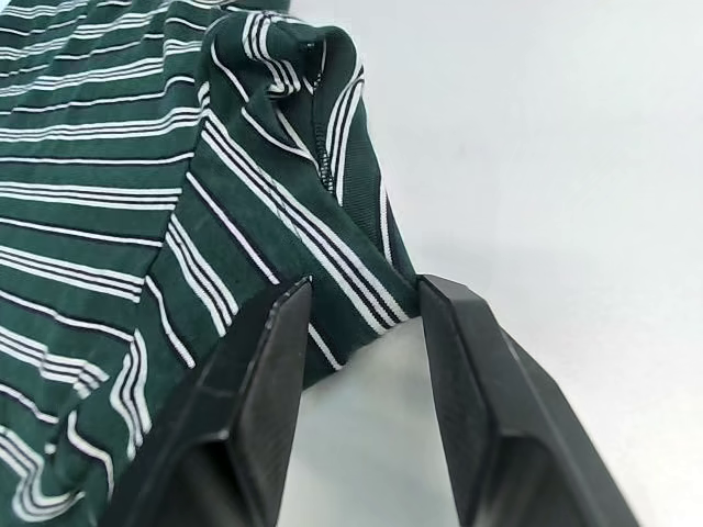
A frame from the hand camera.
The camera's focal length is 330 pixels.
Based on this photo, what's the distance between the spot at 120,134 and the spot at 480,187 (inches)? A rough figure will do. approx. 7 inches
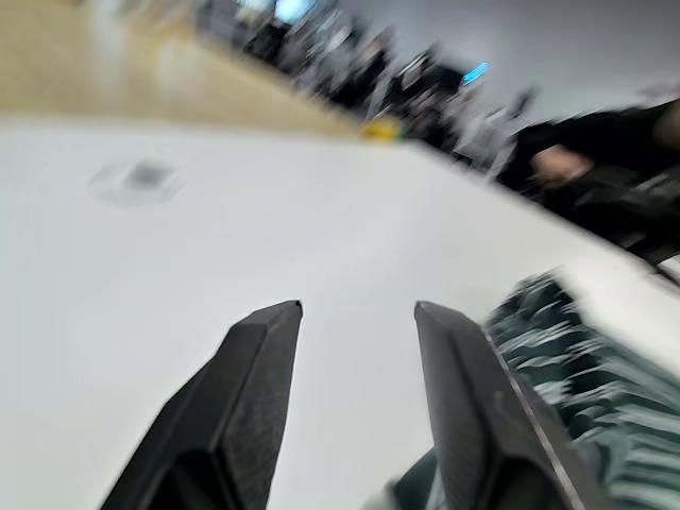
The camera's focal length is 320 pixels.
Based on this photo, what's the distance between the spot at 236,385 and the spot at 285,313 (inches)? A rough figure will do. approx. 1 inch
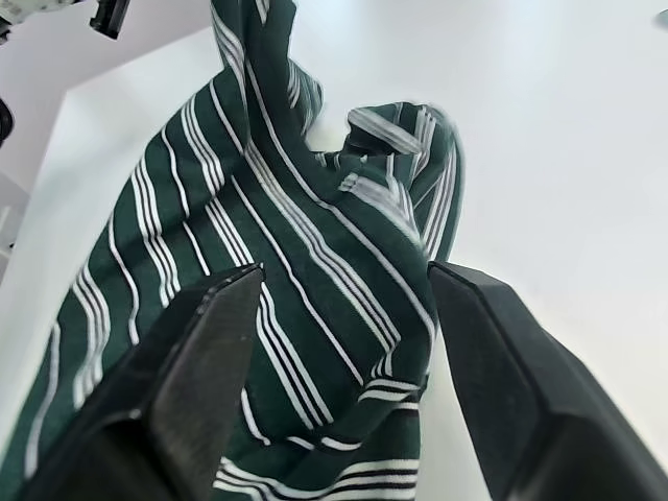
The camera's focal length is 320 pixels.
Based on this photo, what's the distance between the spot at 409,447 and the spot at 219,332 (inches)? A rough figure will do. approx. 3 inches
